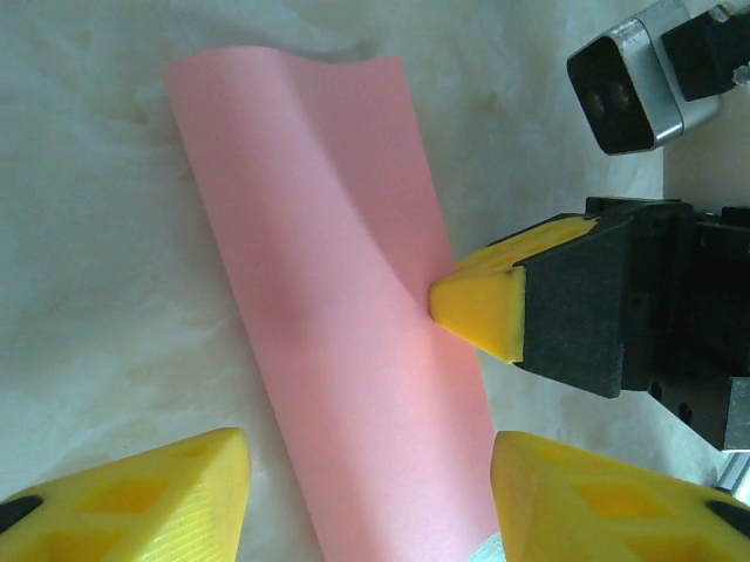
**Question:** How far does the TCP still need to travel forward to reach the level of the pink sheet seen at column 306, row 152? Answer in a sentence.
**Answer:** The approach-axis offset between the TCP and the pink sheet seen at column 306, row 152 is 8.4cm.

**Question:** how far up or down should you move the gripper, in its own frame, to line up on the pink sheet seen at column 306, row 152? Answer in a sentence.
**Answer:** The up/down move of the end effector in its own frame that lines it up with the pink sheet seen at column 306, row 152 is 4.5cm up.

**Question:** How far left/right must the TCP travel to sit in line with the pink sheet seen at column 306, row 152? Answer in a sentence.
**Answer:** The TCP must translate sideways to align with the pink sheet seen at column 306, row 152, by 2.1cm to the left.

